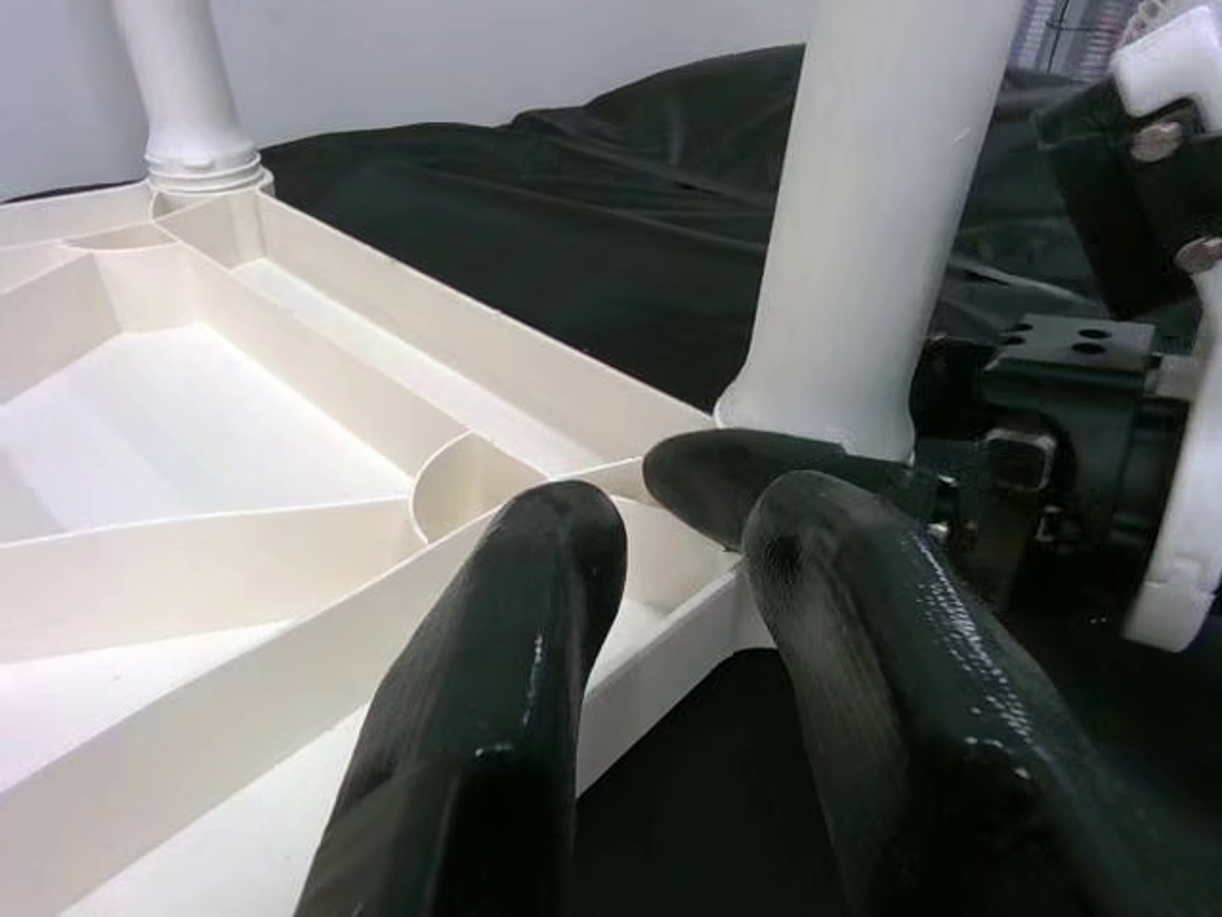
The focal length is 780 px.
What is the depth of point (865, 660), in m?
0.066
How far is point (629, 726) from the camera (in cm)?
16.1
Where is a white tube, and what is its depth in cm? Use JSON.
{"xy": [902, 75], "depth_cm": 15.8}
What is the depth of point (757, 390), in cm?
20.5
